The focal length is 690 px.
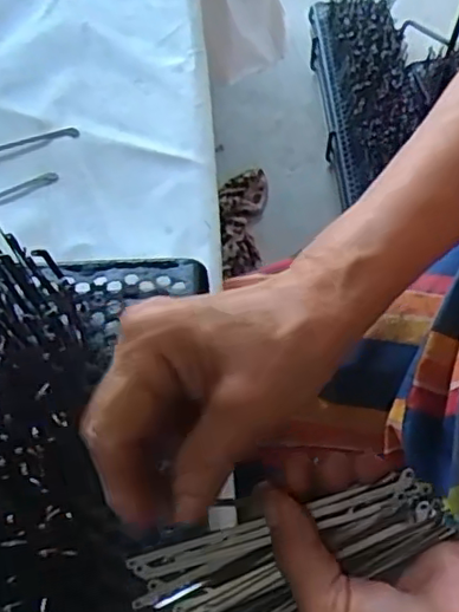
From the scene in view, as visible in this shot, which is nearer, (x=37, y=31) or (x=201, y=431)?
(x=201, y=431)

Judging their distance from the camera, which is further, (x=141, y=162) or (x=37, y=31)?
(x=37, y=31)

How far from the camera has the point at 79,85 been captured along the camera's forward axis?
0.57 meters

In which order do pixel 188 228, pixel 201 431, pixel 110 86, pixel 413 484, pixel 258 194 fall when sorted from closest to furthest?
pixel 201 431 → pixel 413 484 → pixel 188 228 → pixel 110 86 → pixel 258 194

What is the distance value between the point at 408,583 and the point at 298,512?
5.2cm

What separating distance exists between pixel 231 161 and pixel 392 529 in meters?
0.98

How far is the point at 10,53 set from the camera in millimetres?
591

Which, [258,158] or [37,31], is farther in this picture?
[258,158]

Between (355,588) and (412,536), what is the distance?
0.113 feet

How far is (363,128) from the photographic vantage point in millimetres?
1077

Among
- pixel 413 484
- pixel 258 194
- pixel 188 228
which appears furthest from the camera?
pixel 258 194

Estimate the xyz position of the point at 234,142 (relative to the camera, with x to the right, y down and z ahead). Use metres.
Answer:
(0.011, -0.284, 1.214)

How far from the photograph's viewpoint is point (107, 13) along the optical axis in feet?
2.01

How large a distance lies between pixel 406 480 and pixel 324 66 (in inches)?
42.92

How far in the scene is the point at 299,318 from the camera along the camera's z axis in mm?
263

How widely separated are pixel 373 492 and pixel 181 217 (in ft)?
0.94

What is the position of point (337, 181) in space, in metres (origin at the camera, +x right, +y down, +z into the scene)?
(0.187, -0.214, 1.183)

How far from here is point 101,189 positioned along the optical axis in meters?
0.54

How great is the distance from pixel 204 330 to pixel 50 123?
0.36m

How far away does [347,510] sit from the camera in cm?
28.8

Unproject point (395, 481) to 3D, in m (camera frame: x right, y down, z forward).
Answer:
(0.071, 0.075, 0.290)

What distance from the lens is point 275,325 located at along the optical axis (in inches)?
10.23

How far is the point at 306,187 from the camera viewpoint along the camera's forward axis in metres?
1.19
